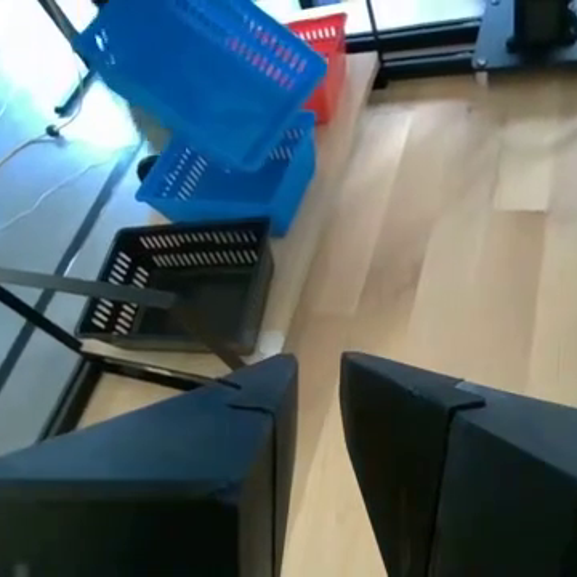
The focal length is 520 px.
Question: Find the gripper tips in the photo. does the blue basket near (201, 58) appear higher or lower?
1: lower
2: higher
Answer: 2

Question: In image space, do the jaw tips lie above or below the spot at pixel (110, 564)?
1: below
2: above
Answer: 2

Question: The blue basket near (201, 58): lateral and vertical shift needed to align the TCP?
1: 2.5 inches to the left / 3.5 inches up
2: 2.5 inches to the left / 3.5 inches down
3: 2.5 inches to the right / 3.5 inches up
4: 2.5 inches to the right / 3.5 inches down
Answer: 1

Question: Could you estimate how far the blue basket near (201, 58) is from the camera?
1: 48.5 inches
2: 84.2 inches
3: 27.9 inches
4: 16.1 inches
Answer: 4

